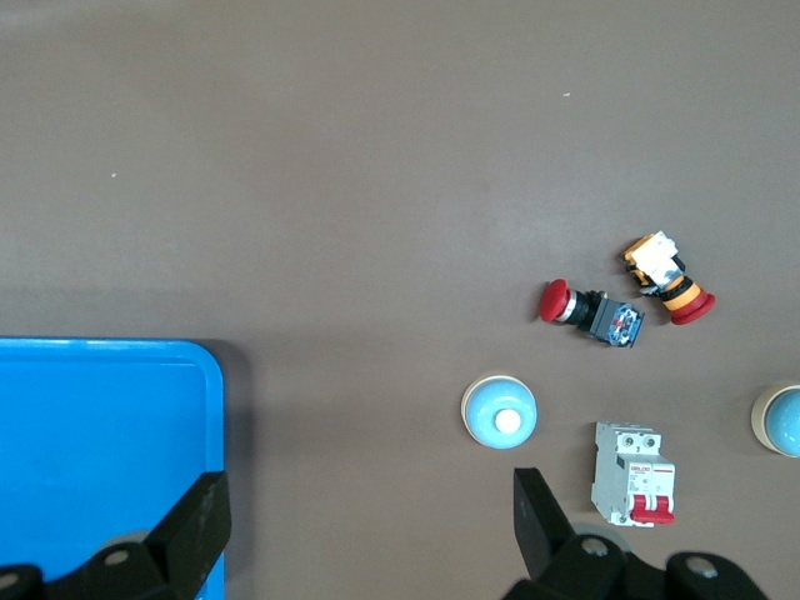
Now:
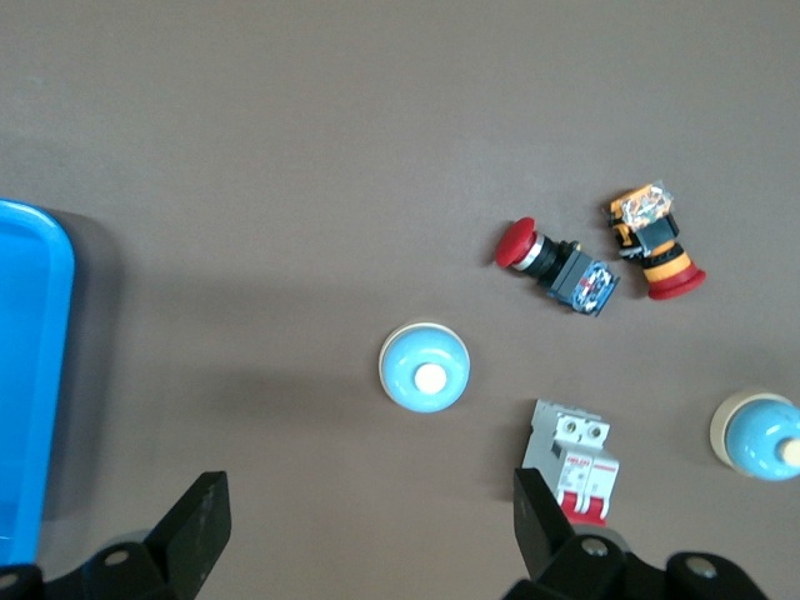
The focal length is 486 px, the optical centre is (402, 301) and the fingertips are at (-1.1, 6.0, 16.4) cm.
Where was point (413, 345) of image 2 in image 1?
[488, 396]
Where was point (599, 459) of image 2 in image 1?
[657, 464]
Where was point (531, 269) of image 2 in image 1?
[571, 319]
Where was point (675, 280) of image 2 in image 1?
[691, 307]
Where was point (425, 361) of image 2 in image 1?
[501, 407]
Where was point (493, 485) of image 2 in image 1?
[573, 500]
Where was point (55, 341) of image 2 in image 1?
[217, 438]
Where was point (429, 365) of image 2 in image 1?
[504, 410]
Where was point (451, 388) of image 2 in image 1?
[525, 425]
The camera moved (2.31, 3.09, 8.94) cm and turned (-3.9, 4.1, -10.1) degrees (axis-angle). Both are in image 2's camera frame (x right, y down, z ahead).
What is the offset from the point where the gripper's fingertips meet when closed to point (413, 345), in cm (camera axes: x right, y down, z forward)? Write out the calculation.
Match in image 1: (488, 396)
Lens distortion: small
Without the rotation = (488, 396) rotated by (3.9, -4.1, 10.1) degrees = (437, 372)
Disparity in y = 372 − 345 = 27 px
Pixels from centre = 372 − 301 = 71 px
Depth = (focal length × move down − pixels from centre × move ahead) / disparity = (486 × 3.09 − 71 × 8.94) / 27 = (1501.74 − 634.74) / 27 = 867 / 27 = 32.1 cm
Right of the camera = (x − centre x) × depth / focal length = (413 − 402) × 32.1 / 486 = 0.7 cm
Down from the camera = (y − centre y) × depth / focal length = (345 − 301) × 32.1 / 486 = 2.9 cm
Offset = (right, down, depth) − fingertips = (0.7, 2.9, 32.1) − (-1.1, 6.0, 16.4) = (1.8, -3.1, 15.7) cm
Between the fingers? no
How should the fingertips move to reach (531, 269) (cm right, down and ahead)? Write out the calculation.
Match in image 1: (571, 319)
Lens distortion: small
Without the rotation = (571, 319) rotated by (3.9, -4.1, 10.1) degrees = (530, 312)
Disparity in y = 312 − 269 = 43 px
Pixels from centre = 312 − 301 = 11 px
Depth = (focal length × move down − pixels from centre × move ahead) / disparity = (486 × 3.09 − 11 × 8.94) / 43 = (1501.74 − 98.34) / 43 = 1403.4 / 43 = 32.6 cm
Right of the camera = (x − centre x) × depth / focal length = (531 − 402) × 32.6 / 486 = 8.7 cm
Down from the camera = (y − centre y) × depth / focal length = (269 − 301) × 32.6 / 486 = -2.1 cm
Offset = (right, down, depth) − fingertips = (8.7, -2.1, 32.6) − (-1.1, 6.0, 16.4) = (9.8, -8.1, 16.2) cm
Between the fingers? no
